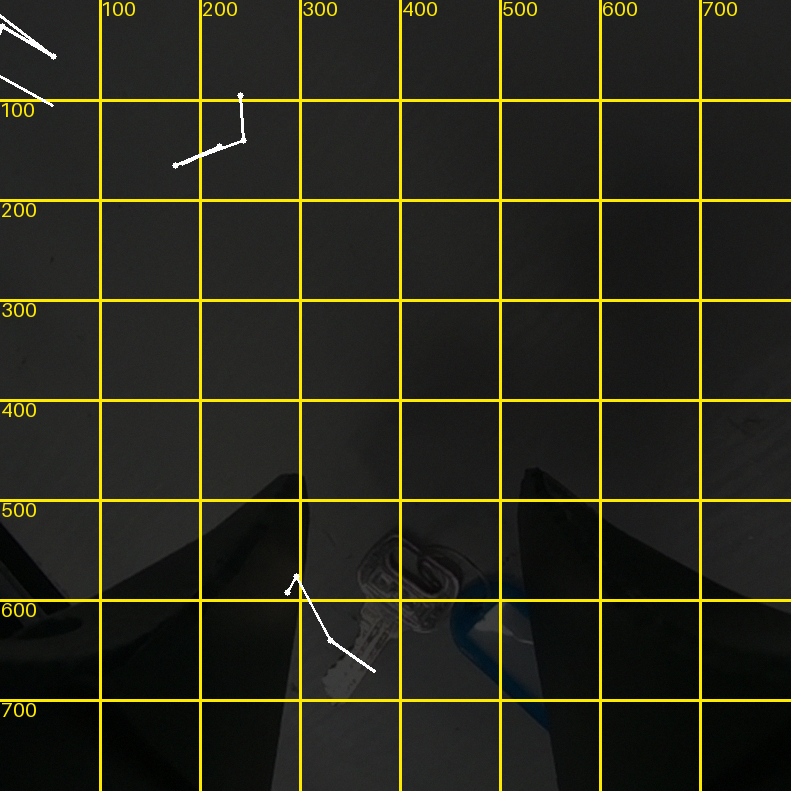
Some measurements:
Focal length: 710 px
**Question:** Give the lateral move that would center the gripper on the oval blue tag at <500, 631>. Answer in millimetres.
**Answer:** 21 millimeters right.

